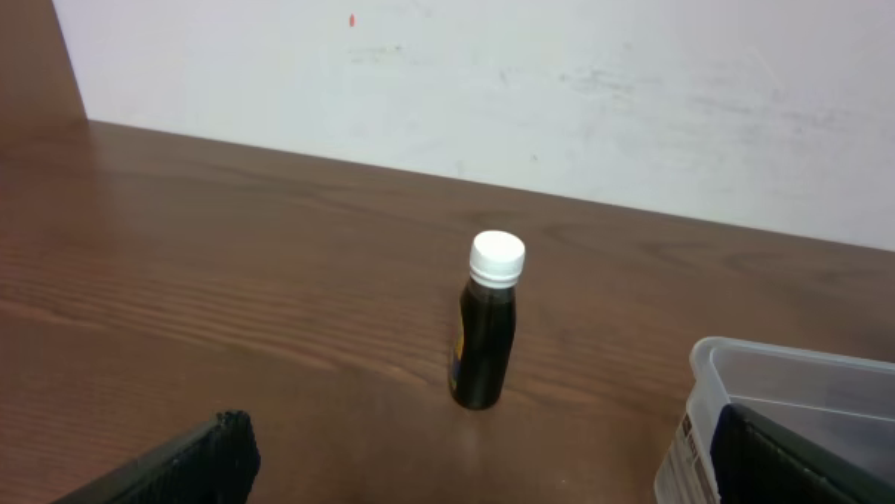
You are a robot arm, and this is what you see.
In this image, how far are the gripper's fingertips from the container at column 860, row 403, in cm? 25.6 centimeters.
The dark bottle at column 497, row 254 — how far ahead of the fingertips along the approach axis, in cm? 16.4 centimeters.
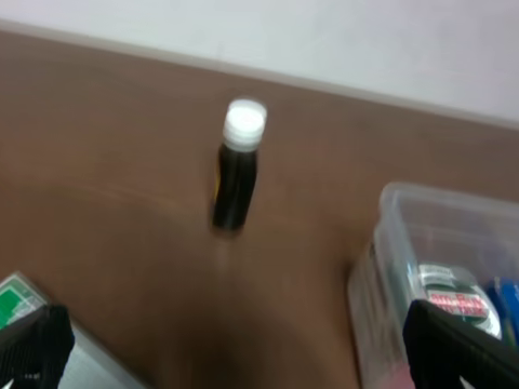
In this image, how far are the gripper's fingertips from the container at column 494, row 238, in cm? 25.6 centimeters.
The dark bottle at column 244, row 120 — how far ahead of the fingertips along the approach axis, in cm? 18.2 centimeters.
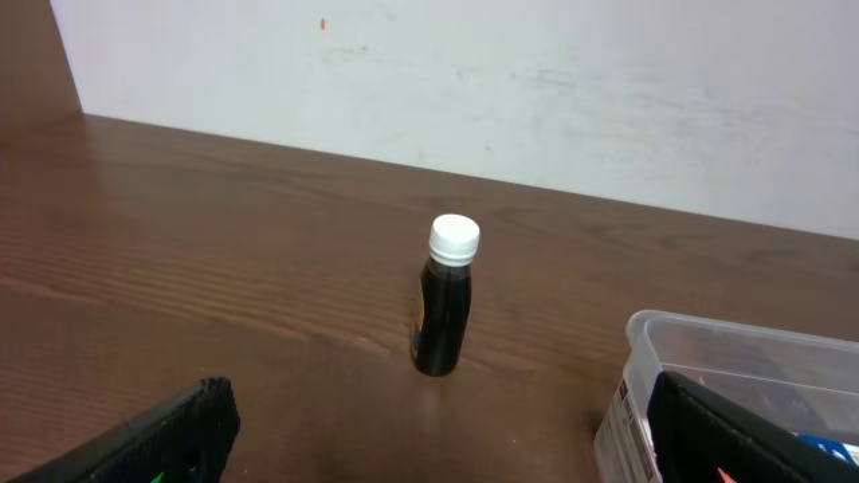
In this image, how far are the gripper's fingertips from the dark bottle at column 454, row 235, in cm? 16.9 centimeters.
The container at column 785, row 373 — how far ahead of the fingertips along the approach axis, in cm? 12.0 centimeters.
